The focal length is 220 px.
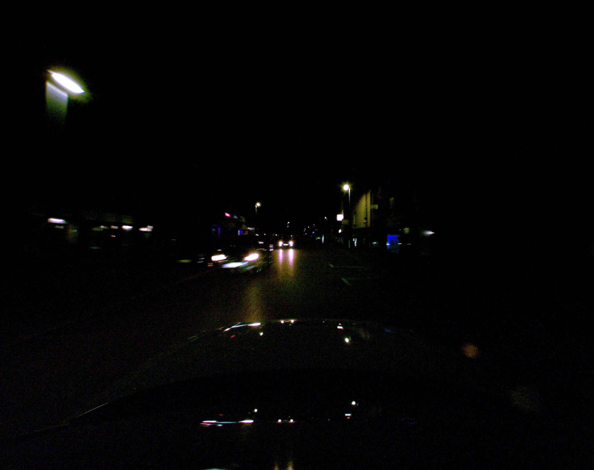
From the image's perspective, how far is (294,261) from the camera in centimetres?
1386

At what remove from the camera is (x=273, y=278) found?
8.08 meters

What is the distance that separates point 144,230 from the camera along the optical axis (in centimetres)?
2098

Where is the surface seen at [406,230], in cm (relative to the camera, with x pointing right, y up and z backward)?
(640, 22, -1344)

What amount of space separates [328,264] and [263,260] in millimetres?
3701

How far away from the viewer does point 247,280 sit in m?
7.87

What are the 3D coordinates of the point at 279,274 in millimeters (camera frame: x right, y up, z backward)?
(-854, -1633, -8971)

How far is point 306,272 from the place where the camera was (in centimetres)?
925

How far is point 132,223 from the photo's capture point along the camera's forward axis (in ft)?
53.3

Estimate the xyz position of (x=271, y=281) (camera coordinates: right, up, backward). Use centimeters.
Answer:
(-102, -163, -765)

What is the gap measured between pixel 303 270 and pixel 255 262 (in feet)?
7.09

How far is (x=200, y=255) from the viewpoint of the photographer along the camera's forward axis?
1025 centimetres

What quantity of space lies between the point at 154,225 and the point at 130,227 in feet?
7.03

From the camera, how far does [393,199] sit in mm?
15659

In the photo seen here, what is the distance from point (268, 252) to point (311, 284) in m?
4.31

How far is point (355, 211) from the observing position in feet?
83.4

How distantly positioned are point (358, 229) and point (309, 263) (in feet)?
42.1

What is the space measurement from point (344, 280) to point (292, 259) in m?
7.55
